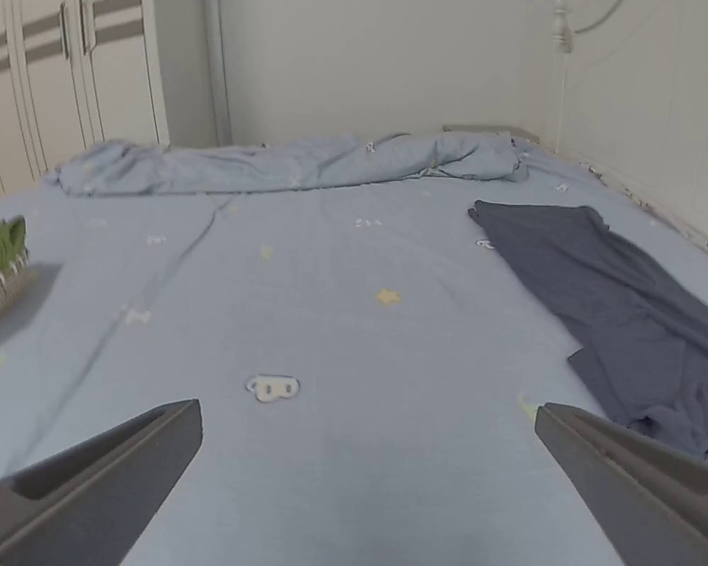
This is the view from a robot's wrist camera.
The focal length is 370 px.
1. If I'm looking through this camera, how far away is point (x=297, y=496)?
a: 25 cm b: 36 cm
a
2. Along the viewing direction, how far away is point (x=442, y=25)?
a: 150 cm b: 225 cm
a
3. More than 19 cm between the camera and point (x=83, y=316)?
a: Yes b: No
a
